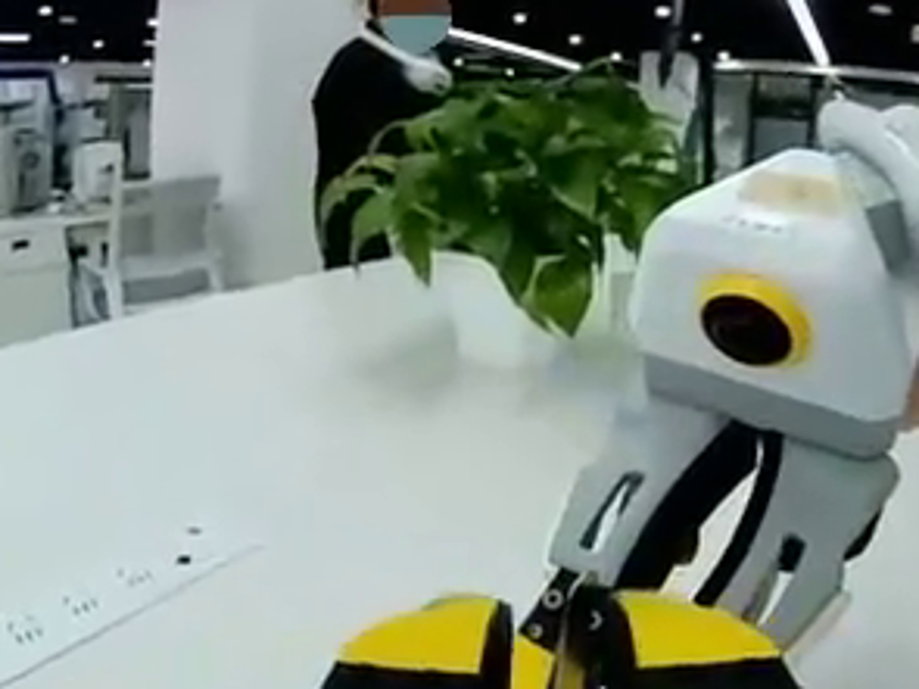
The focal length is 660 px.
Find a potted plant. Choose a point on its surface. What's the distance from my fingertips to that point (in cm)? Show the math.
Where the fingertips would meet: pixel (571, 608), depth ≈ 11.6 cm
Potted plant: pixel (512, 191), depth ≈ 61.6 cm
Ahead = object depth - fingertip depth = 61.6 - 11.6 = 50.0 cm
Right of the fingertips ≈ -4.2 cm
Down from the fingertips ≈ -16.1 cm
Distance = √(ahead² + right² + down²) = √(50.0² + (-4.2)² + (-16.1)²) = 52.7 cm
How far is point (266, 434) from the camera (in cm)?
51.2
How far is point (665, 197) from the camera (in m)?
0.652
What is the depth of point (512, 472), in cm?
48.7
